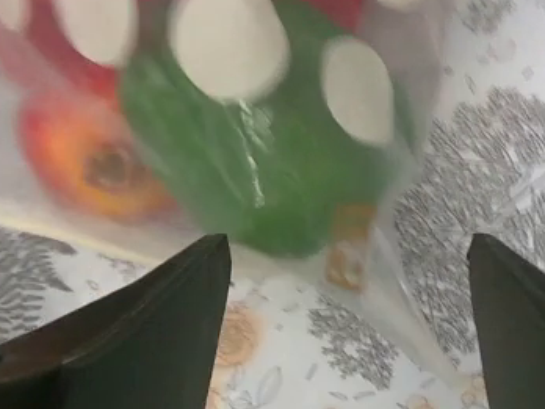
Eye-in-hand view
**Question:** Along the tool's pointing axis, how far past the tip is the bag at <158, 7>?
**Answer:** Close to 5.0 cm.

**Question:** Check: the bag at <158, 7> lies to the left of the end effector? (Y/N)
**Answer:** Y

